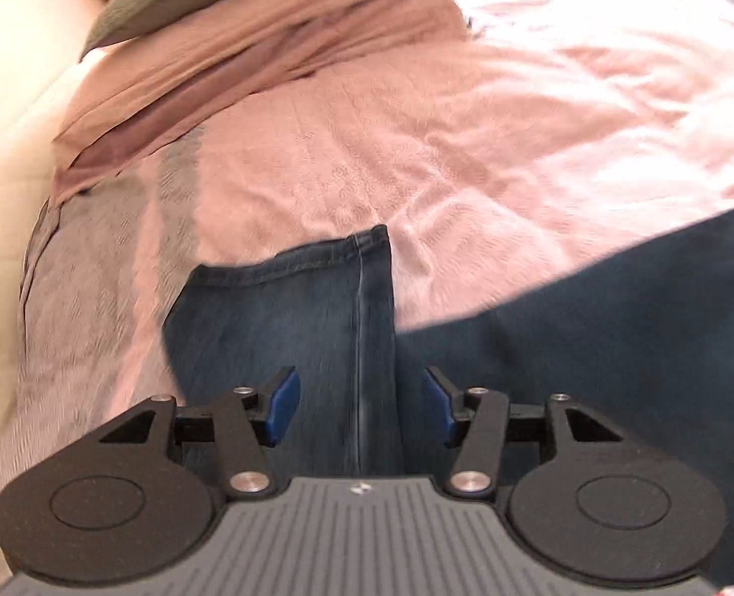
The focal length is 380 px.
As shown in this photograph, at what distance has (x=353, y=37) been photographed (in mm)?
424

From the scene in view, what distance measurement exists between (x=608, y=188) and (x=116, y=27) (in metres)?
0.699

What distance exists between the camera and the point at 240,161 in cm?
35.1

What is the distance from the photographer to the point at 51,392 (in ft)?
0.968

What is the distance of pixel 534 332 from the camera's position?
0.171m

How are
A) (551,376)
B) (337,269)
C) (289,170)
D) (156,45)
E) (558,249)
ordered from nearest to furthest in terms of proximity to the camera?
1. (551,376)
2. (558,249)
3. (337,269)
4. (289,170)
5. (156,45)

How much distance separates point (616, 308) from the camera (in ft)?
0.514

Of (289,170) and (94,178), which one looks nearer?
(289,170)

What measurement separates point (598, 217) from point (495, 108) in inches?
5.48

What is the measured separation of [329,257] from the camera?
25.3cm

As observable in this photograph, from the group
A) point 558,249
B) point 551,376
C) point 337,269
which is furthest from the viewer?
point 337,269

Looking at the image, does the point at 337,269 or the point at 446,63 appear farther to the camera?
the point at 446,63

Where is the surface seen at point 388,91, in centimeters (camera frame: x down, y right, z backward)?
(-20.2, 2.1, -33.2)

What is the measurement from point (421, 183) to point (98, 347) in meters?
0.329

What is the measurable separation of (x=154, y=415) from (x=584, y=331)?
0.577 feet

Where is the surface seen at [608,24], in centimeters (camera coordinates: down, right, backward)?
(-33.3, 29.5, -29.7)

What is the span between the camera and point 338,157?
1.008ft

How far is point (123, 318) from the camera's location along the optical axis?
0.304m

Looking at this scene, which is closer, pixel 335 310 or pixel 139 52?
pixel 335 310

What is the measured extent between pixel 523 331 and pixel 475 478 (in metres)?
0.125

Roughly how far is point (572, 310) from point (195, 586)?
0.184 metres

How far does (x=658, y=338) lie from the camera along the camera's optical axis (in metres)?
0.139

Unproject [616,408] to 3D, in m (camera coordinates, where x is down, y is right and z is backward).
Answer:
(0.049, 0.109, -0.134)
